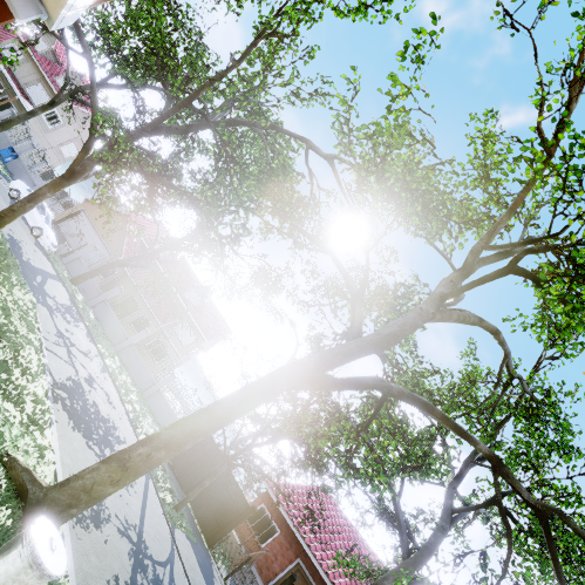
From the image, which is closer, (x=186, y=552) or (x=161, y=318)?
(x=186, y=552)

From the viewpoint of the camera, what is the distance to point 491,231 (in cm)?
960

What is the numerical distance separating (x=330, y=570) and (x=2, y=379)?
62.0 ft

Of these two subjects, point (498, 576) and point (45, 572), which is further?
point (498, 576)

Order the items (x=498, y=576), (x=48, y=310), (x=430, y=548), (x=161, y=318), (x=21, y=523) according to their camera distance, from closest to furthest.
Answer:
(x=21, y=523) → (x=498, y=576) → (x=430, y=548) → (x=48, y=310) → (x=161, y=318)

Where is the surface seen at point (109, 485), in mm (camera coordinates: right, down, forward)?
(-2978, 3139, 5814)

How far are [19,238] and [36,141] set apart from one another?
2484 cm

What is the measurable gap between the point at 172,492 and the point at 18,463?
1186cm

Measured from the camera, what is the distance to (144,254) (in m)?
24.2

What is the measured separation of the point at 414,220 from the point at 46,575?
1226 cm

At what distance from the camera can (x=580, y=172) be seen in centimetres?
713

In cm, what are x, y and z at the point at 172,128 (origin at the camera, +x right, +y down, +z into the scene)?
(-463, -627, 1407)

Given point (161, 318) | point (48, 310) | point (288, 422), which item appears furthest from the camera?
point (161, 318)

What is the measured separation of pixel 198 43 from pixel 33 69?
23286 millimetres

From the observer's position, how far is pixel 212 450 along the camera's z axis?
778 inches

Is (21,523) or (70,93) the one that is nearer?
(21,523)

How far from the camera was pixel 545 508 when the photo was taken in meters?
6.94

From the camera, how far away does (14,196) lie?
810 inches

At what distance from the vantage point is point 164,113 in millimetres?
13585

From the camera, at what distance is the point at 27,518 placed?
210 inches

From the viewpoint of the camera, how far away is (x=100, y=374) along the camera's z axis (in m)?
16.5

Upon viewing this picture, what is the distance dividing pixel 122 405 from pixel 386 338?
14.8 m

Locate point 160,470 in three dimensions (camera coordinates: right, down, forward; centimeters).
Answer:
(-584, 780, 1588)
